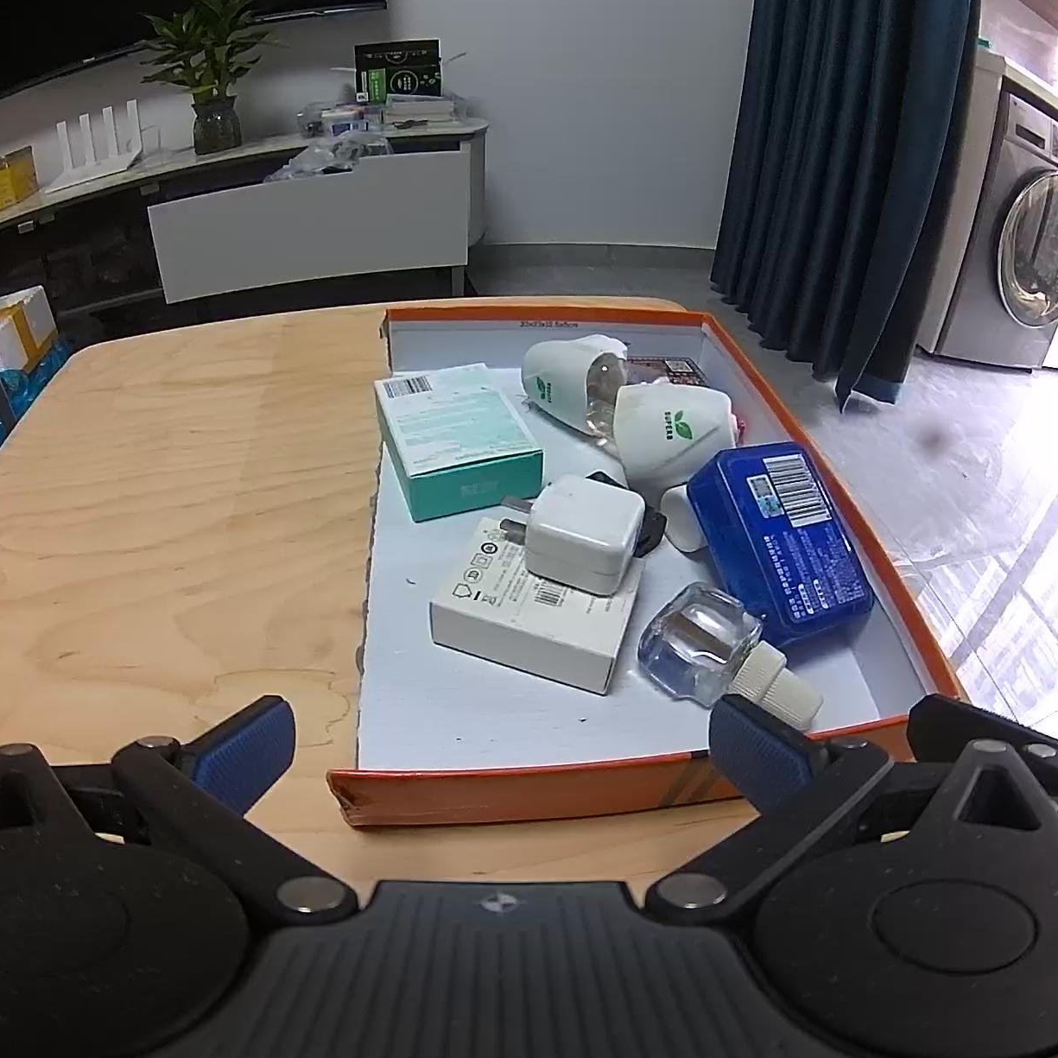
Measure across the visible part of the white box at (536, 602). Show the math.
Physical size ≈ 7.3 cm
Edge pixels: (451, 574), (624, 631)
Size in pixels = √((624 − 451)² + (631 − 574)²) = 182 px
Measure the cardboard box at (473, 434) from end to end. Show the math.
Physical size ≈ 7.2 cm
Edge pixels: (388, 453), (525, 424)
Size in pixels = √((525 − 388)² + (453 − 424)²) = 140 px
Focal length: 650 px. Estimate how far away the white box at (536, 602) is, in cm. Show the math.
Distance = focal length × physical size ÷ size in pixels = 650 × 7.3 ÷ 182 = 26.1 cm
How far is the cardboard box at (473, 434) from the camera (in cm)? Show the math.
Distance = focal length × physical size ÷ size in pixels = 650 × 7.2 ÷ 140 = 33.4 cm
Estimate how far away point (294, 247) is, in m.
1.05
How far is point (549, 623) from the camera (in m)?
0.25
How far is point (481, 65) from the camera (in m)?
1.21
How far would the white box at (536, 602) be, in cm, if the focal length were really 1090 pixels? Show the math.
Distance = focal length × physical size ÷ size in pixels = 1090 × 7.3 ÷ 182 = 43.7 cm
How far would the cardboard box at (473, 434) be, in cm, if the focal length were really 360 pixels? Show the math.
Distance = focal length × physical size ÷ size in pixels = 360 × 7.2 ÷ 140 = 18.5 cm
